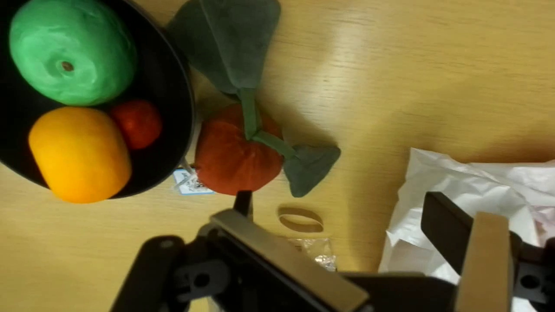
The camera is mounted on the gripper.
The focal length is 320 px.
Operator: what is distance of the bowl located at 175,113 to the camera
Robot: I'd say 28.1 cm.
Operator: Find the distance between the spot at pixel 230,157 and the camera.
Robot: 25.3 cm or so.
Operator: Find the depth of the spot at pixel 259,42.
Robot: Somewhere near 24.7 cm.
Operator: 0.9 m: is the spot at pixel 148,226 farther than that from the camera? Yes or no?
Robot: No
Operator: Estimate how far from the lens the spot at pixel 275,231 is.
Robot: It's 37.6 cm away.
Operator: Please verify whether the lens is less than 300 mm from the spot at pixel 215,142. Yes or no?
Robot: Yes
